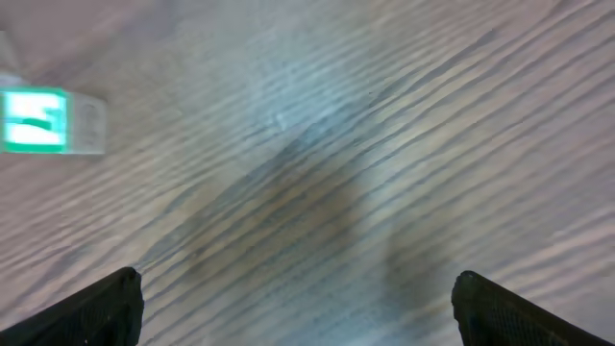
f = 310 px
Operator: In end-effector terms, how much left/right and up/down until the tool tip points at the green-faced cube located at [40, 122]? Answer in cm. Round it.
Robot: 12 cm left, 3 cm up
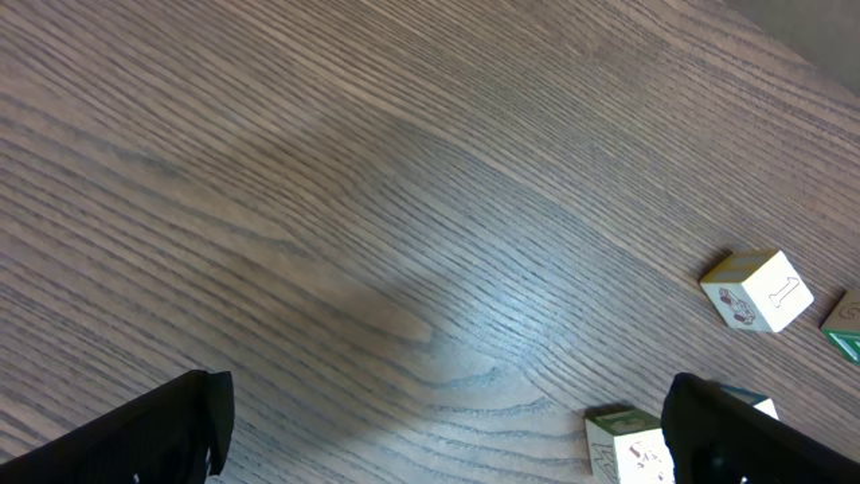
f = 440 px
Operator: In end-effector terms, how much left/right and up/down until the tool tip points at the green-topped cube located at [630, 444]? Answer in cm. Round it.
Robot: 9 cm right, 10 cm down
